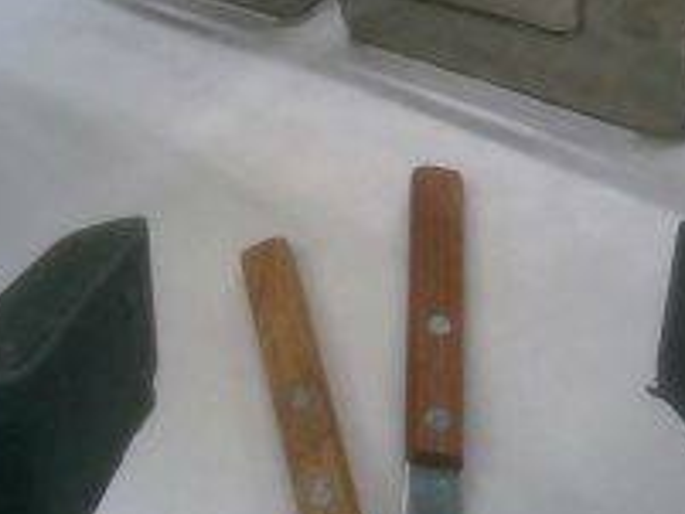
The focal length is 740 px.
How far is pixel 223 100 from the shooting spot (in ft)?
1.002

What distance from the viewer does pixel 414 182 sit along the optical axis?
232 millimetres

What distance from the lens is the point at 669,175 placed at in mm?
223

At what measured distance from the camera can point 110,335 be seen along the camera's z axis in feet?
0.265

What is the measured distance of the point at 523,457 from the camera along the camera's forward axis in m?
0.178

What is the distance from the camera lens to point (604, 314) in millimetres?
197

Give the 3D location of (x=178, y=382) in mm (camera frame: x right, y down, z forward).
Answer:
(-47, 36, 215)

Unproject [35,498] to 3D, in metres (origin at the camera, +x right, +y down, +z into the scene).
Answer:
(-0.027, 0.021, 0.067)

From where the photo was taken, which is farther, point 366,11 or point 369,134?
point 366,11

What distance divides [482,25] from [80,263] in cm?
20.3

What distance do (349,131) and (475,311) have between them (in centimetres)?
9.6

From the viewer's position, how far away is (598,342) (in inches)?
7.60

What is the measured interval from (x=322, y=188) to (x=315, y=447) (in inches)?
4.10

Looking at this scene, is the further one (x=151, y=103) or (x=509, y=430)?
(x=151, y=103)

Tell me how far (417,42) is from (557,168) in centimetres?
8.1

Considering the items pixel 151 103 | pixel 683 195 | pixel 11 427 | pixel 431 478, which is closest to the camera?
pixel 11 427

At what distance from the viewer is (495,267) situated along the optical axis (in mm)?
216

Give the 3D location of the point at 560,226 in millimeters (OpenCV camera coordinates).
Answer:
(65, -9, 221)

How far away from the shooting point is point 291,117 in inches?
11.32

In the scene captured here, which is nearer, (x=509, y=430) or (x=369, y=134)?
(x=509, y=430)

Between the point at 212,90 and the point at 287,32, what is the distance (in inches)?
1.81

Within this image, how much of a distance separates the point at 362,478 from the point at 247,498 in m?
0.029

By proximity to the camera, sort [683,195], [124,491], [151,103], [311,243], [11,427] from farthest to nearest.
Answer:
[151,103] → [311,243] → [683,195] → [124,491] → [11,427]
